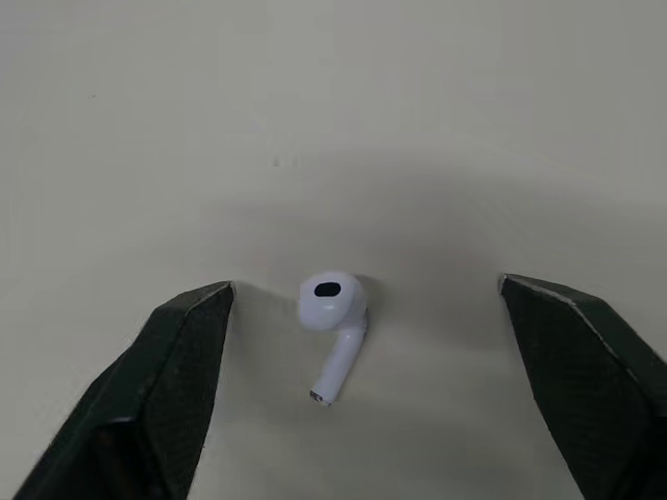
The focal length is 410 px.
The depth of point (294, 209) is 4 in.
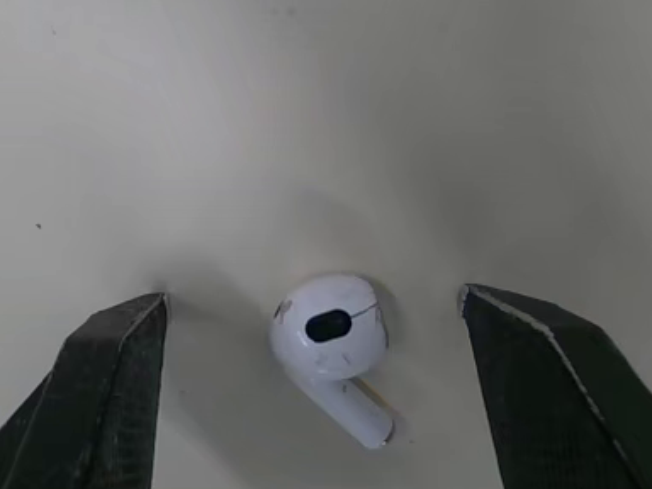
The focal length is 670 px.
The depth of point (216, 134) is 4 in.
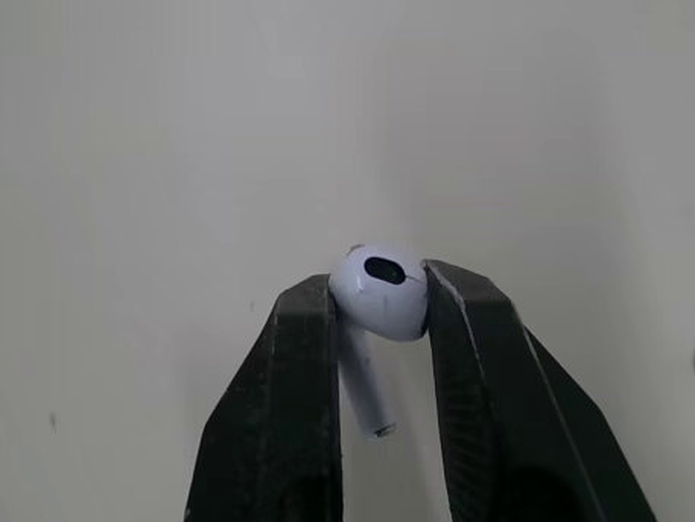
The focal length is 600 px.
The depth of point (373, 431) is 4 in.
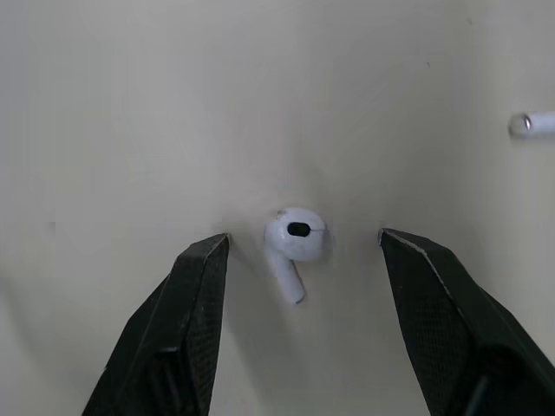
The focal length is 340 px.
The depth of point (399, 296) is 3 in.
